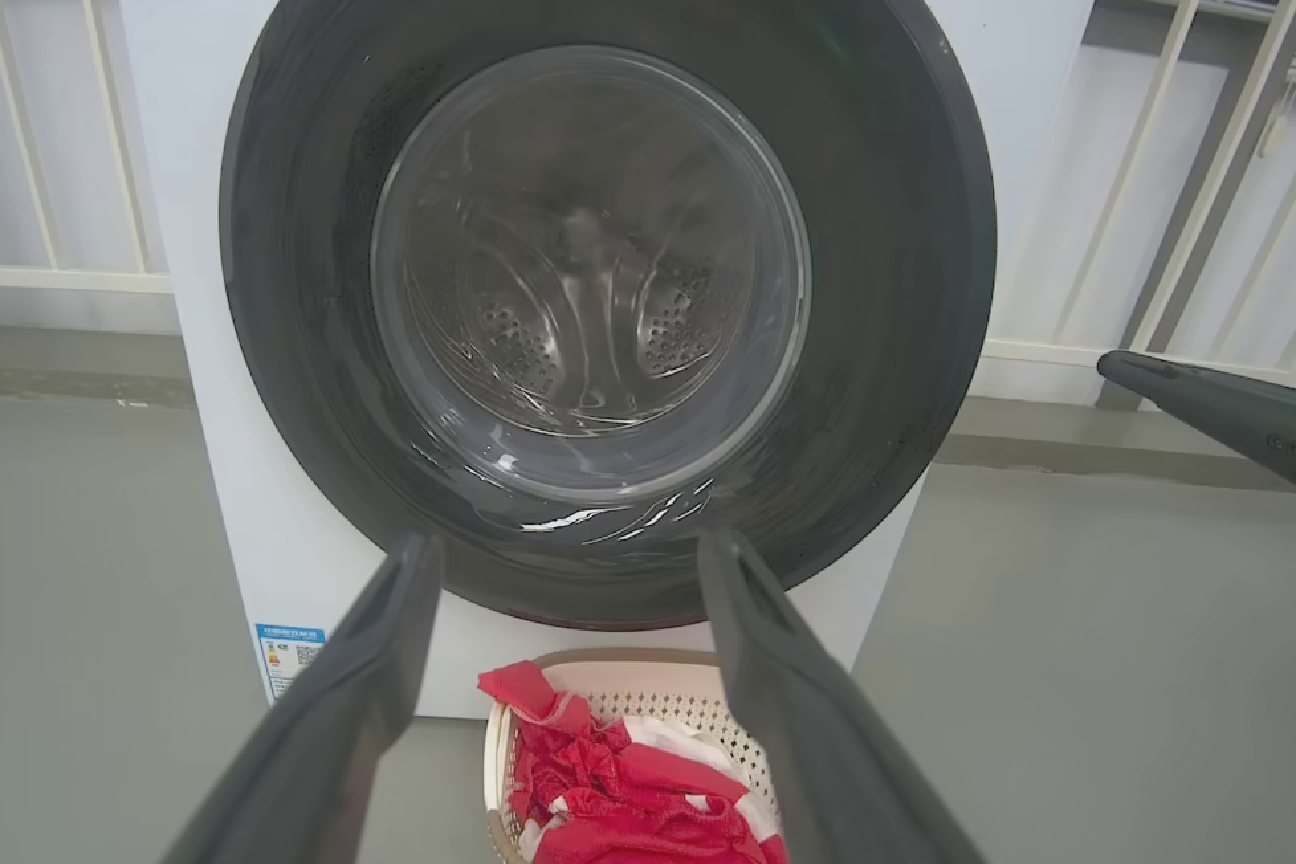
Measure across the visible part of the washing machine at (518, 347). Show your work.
Real size ≈ 55.7 cm
Edge pixels: (186, 347), (978, 347)
Apparent size = 978 - 186 = 792 px
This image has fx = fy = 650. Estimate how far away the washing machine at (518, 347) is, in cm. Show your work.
Depth = focal length * real size / apparent size = 650 * 55.7 / 792 = 45.7 cm
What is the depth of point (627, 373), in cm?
53.0
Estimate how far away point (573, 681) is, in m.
0.623
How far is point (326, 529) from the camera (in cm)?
56.9
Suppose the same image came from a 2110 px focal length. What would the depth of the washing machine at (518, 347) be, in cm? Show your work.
Depth = focal length * real size / apparent size = 2110 * 55.7 / 792 = 148.4 cm
